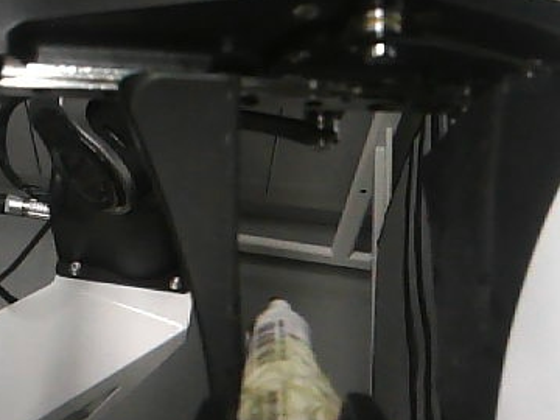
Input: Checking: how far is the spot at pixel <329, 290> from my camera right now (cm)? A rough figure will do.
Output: 144
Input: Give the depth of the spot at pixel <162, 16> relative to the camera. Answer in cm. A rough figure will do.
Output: 15
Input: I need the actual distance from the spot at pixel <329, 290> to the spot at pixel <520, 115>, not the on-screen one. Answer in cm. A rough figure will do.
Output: 128
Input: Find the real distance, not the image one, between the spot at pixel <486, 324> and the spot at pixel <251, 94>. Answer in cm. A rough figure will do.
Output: 7
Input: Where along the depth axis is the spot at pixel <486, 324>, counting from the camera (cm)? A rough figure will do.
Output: 17
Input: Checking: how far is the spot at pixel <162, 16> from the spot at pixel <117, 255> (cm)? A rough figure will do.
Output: 37
